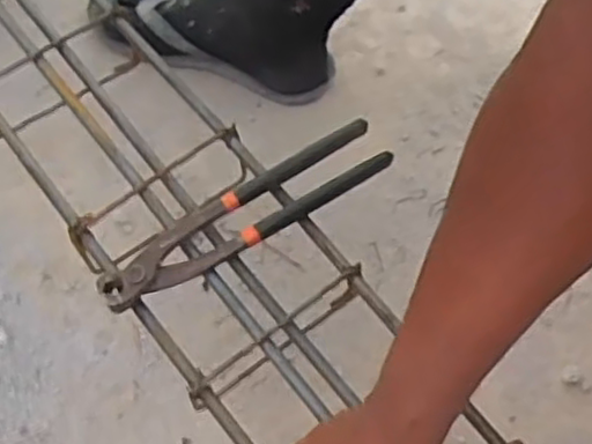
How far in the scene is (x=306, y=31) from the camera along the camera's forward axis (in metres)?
0.726

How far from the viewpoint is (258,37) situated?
0.726 meters

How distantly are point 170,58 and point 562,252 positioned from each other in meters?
0.568

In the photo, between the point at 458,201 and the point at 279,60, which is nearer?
the point at 458,201

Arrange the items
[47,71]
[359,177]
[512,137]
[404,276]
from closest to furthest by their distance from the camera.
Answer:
[512,137] → [359,177] → [47,71] → [404,276]

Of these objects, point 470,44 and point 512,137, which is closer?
point 512,137

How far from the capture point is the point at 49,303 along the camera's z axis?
706mm

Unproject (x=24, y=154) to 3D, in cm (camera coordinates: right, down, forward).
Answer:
(-21.3, -5.3, 63.2)

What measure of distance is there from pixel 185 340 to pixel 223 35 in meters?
0.288

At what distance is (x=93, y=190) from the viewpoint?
76.8cm

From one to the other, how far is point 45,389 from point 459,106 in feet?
1.598

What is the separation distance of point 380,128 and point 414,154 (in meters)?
0.044

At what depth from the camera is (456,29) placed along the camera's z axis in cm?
89.7

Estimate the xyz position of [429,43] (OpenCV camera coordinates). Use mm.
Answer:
(149, -199, 882)

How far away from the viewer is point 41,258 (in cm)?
72.2

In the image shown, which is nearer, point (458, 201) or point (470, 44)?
point (458, 201)

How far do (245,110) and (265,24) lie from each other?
13.0 cm

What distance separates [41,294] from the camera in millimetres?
711

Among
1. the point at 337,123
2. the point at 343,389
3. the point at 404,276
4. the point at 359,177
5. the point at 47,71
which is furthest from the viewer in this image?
the point at 337,123

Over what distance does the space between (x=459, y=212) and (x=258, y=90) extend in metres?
0.505

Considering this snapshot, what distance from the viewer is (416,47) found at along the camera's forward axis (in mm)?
880

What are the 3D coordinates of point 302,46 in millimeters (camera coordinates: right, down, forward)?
(6, -163, 738)

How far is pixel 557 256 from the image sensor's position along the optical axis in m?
0.353
